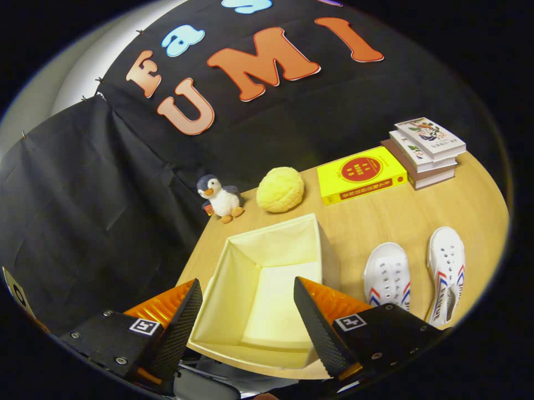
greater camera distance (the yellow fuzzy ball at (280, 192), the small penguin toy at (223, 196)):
The small penguin toy.
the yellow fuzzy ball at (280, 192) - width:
140 mm.
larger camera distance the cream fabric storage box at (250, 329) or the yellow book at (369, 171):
The yellow book.
